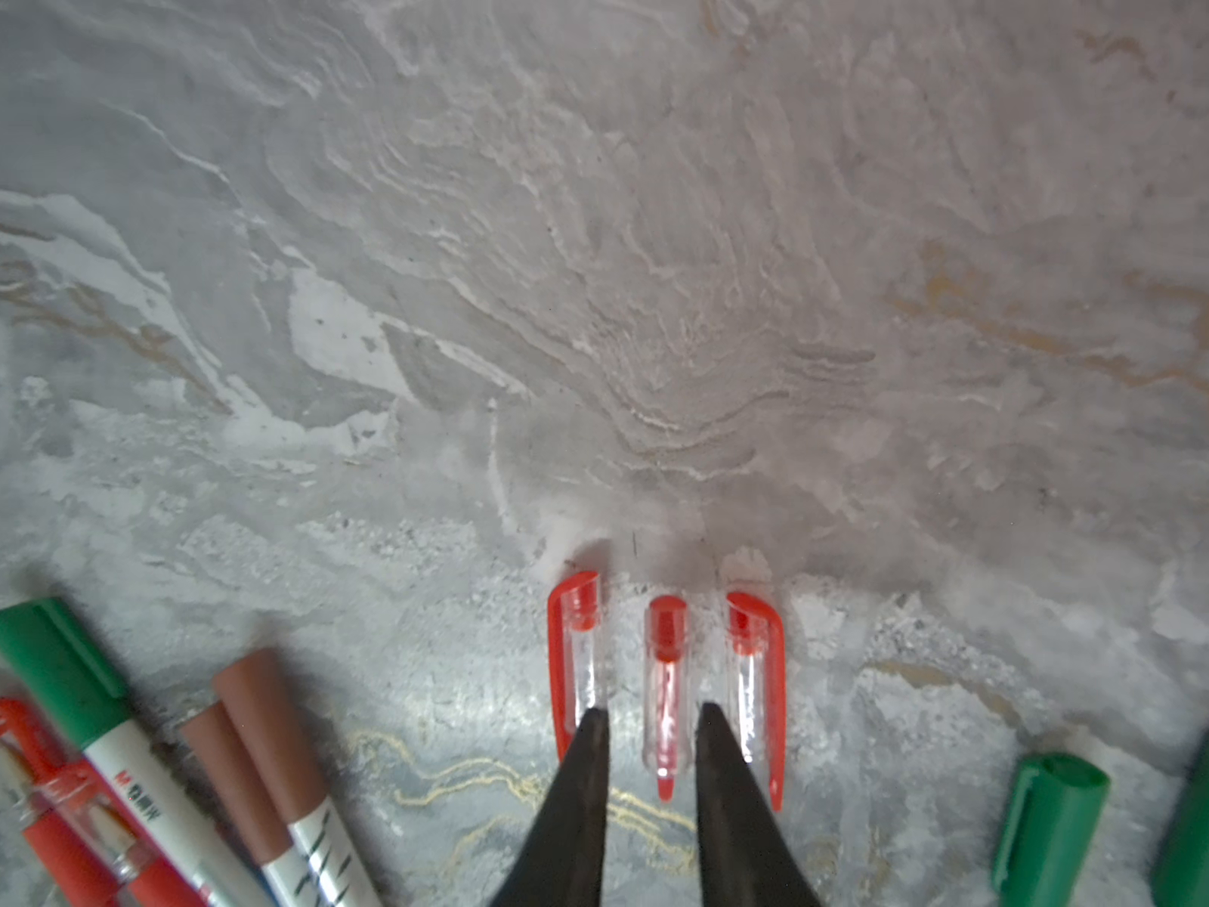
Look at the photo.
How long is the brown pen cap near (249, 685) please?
That's around 0.042 m.
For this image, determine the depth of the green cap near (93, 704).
About 0.135 m from the camera.
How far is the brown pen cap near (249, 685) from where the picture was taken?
0.126 m or so.
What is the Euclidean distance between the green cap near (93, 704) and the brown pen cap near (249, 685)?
About 0.051 m.
